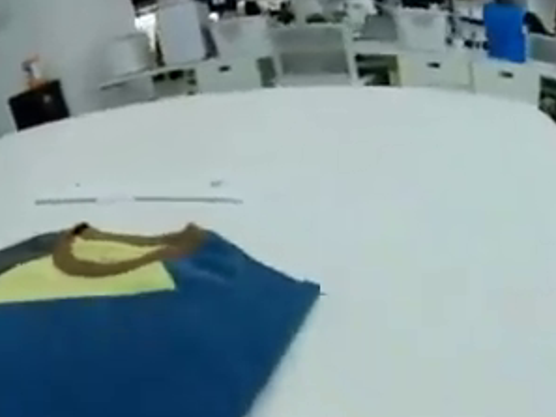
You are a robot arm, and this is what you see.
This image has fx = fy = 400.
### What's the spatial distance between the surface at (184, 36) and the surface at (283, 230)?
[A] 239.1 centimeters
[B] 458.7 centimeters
[A] 239.1 centimeters

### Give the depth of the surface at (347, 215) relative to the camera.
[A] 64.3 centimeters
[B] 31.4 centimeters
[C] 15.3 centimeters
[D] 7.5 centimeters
[B] 31.4 centimeters

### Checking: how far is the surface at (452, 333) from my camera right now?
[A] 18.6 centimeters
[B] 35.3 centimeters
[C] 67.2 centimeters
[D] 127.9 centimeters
[A] 18.6 centimeters

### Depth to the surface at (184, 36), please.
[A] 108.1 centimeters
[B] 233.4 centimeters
[B] 233.4 centimeters

